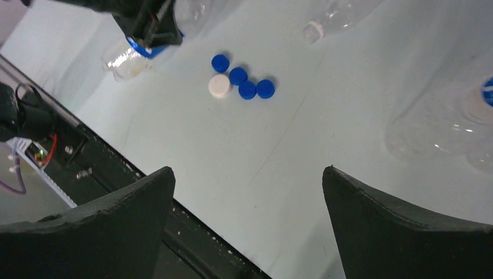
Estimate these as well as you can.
- If a line-scan sensor read this frame column by column starting from the left edge, which would it capture first, the bottle located at (345, 11) or the white cap located at (220, 84)?
- The white cap.
- Which way would you flick the bottle located at (345, 11), right or left from the camera's view, to shrink its gap to the white cap located at (220, 84)?
- Left.
